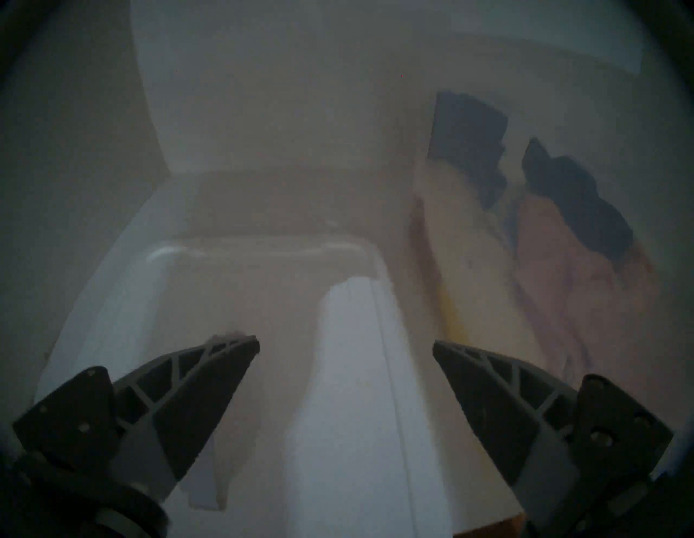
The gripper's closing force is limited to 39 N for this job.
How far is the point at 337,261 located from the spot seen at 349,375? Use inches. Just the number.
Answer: 5.2
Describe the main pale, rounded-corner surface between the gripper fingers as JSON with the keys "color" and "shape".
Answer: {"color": "white", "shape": "rectangular with rounded corners"}
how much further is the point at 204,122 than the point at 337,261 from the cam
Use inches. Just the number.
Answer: 4.0
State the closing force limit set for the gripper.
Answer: The closing force limit is 39 N.
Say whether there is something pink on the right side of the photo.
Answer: Yes, there is a pinkish item on the right side.
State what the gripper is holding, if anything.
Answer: Nothing, it's empty
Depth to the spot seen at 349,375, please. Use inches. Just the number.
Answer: 8.1
